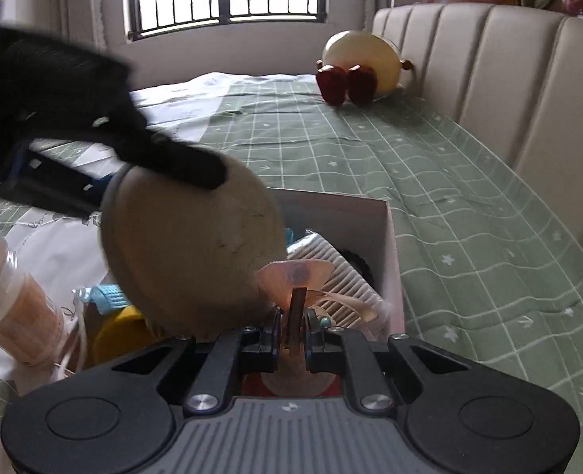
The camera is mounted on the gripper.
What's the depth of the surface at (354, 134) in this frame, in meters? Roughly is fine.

around 0.51m

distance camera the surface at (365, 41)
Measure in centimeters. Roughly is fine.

around 62cm

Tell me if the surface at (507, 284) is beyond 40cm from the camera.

no

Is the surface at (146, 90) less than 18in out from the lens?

no

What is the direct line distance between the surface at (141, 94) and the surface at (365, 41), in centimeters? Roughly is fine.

around 83cm

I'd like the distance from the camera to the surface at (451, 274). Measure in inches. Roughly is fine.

around 10in

